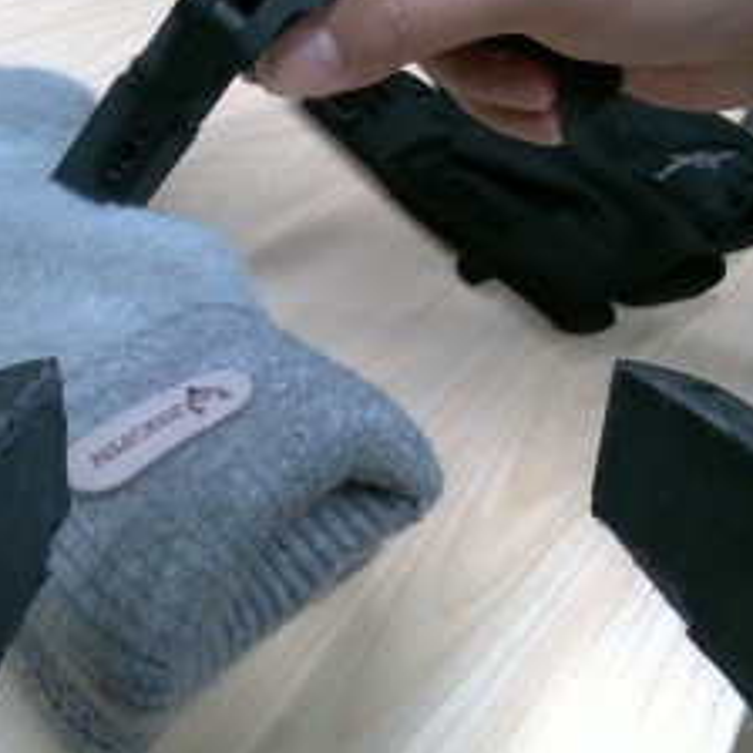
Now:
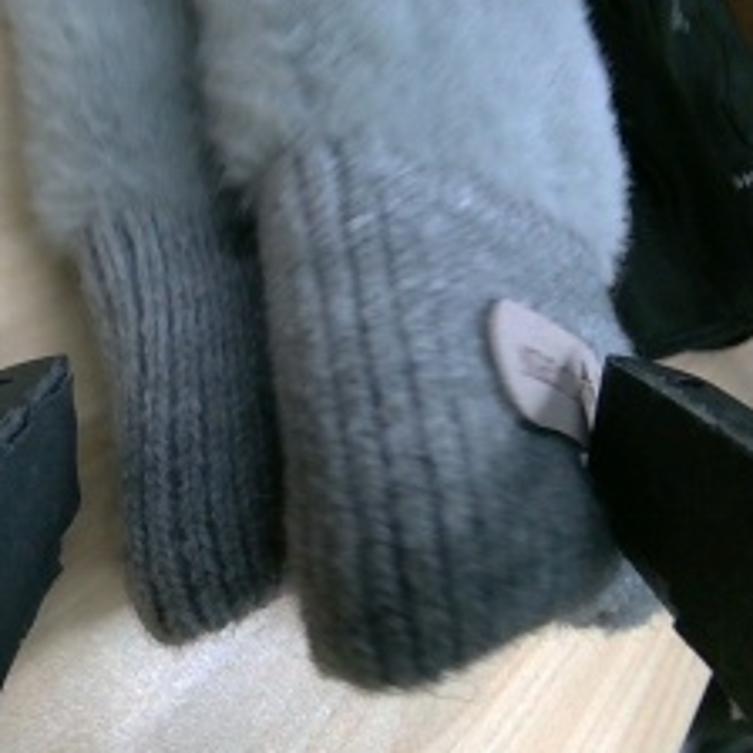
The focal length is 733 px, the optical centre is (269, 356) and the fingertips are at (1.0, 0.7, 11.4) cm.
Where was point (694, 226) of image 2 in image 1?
[616, 215]
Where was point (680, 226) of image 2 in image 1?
[605, 220]
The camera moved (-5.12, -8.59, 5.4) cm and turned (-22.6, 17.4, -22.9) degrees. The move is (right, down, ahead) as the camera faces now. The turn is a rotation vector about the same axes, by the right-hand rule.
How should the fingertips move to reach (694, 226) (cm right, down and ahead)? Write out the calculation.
Match in image 1: (616, 215)
Lens distortion: small
With the camera's turn undone = (616, 215) rotated by (22.6, -17.4, 22.9) degrees = (485, 30)
Shift in x = 485 − 694 = -209 px
Pixels from centre = 485 − 269 = 216 px
Depth = (focal length × move right − pixels from centre × move ahead) / shift = (733 × (-5.12) − 216 × 5.4) / (-209) = (-3752.96 − 1166.4) / (-209) = -4919.36 / (-209) = 23.5 cm
Right of the camera = (x − centre x) × depth / focal length = (694 − 269) × 23.5 / 733 = 13.6 cm
Down from the camera = (y − centre y) × depth / focal length = (226 − 356) × 23.5 / 733 = -4.2 cm
Offset = (right, down, depth) − fingertips = (13.6, -4.2, 23.5) − (1.0, 0.7, 11.4) = (12.6, -4.9, 12.1) cm
Between the fingers? no
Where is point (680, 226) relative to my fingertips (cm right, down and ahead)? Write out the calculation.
Match in image 1: (605, 220)
Lens distortion: small
With the camera's turn undone = (605, 220) rotated by (22.6, -17.4, 22.9) degrees = (473, 30)
Shift in x = 473 − 680 = -207 px
Pixels from centre = 473 − 269 = 204 px
Depth = (focal length × move right − pixels from centre × move ahead) / shift = (733 × (-5.12) − 204 × 5.4) / (-207) = (-3752.96 − 1101.6) / (-207) = -4854.56 / (-207) = 23.5 cm
Right of the camera ≈ 13.4 cm
Down from the camera ≈ -4.2 cm
Offset = (right, down, depth) − fingertips = (13.4, -4.2, 23.5) − (1.0, 0.7, 11.4) = (12.4, -4.9, 12.1) cm
Between the fingers? no
